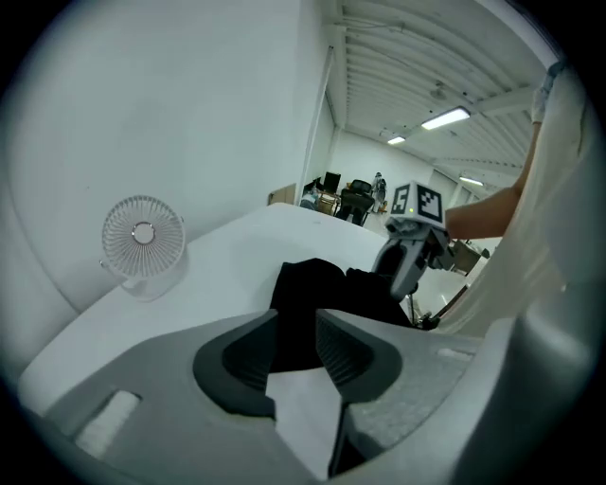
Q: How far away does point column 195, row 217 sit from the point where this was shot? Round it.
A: 0.46 metres.
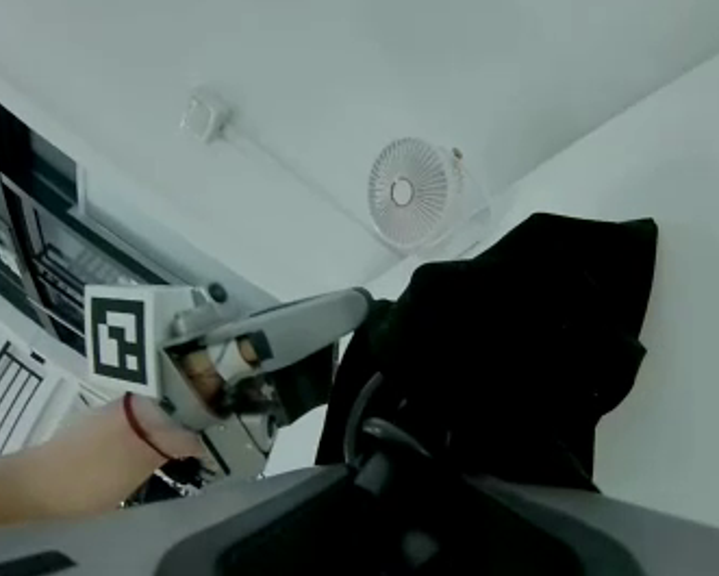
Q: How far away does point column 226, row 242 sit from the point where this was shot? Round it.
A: 0.87 metres.
